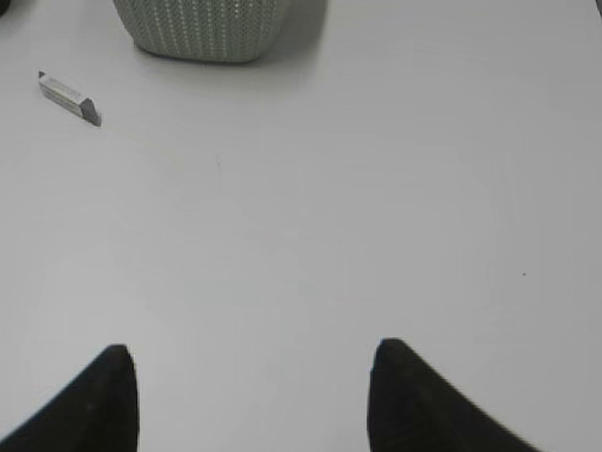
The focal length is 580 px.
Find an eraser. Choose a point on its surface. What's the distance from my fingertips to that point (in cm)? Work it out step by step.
Where the fingertips would meet: at (257, 389), depth ~ 12.1 cm
Eraser: at (68, 98), depth ~ 43.9 cm
Ahead = object depth - fingertip depth = 43.9 - 12.1 = 31.8 cm
Right of the fingertips ~ -14.4 cm
Down from the fingertips ~ -15.0 cm
Total distance = sqrt(ahead**2 + right**2 + down**2) = sqrt(31.8**2 + (-14.4)**2 + (-15.0)**2) = 38.0 cm
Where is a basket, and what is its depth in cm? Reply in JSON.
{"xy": [204, 26], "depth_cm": 44.2}
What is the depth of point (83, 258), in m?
0.383
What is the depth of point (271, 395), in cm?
33.7
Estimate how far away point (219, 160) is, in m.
0.428
